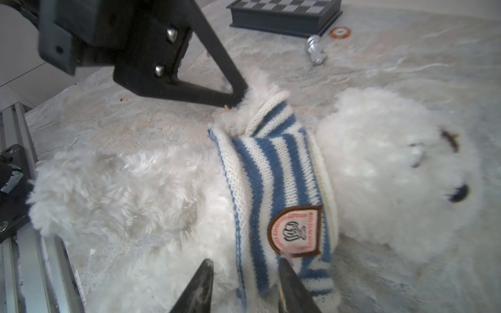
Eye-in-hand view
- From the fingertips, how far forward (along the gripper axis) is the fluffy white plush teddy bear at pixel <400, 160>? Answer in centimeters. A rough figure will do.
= 4
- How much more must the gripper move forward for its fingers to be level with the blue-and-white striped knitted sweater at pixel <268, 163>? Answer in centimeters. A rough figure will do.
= 4
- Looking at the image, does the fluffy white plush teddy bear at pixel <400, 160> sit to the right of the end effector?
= Yes.
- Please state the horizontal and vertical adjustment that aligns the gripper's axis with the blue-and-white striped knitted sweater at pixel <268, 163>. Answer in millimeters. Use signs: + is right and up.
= (+20, +38)
